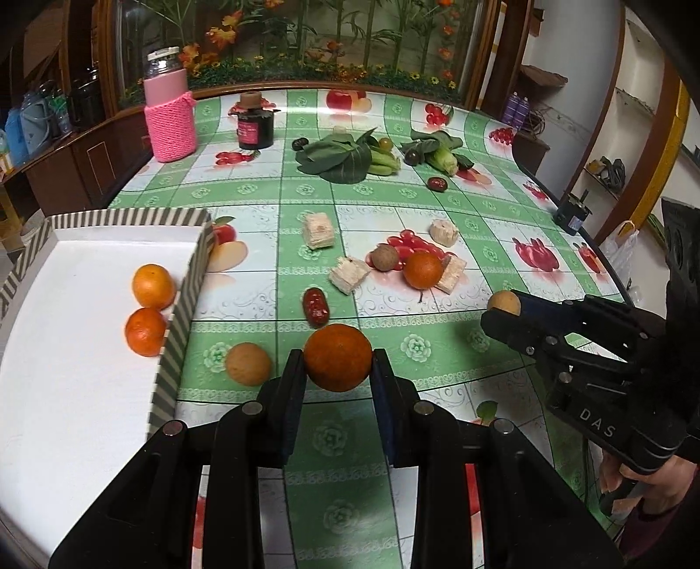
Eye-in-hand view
Operator: Measured horizontally, which is nearer the left border of the photo: the pink-sleeved bottle at (170,124) or the red date?
Robot: the pink-sleeved bottle
Operator: Reading the photo as a north-up map, which of the pink-sleeved bottle at (170,124) or the red date would you reach first when walking in from its northern edge?
Robot: the pink-sleeved bottle
Operator: With a horizontal ruler's zero at the left edge of the photo, which has the smaller reading, the brown fruit at (386,258) or the dark jar?
Robot: the dark jar
Operator: A robot reported the dark jar as the less distant object compared with the brown fruit at (386,258). Was that report accurate?
Robot: no
Operator: If each object's y is its pixel distance from the top edge of the image, which is nearer zero, the pink-sleeved bottle at (170,124) or the tan fruit at (248,365)?
Robot: the pink-sleeved bottle
Operator: If this photo were rotated 90 degrees counterclockwise, would the brown fruit at (386,258) be above or below the dark jar?
Robot: above
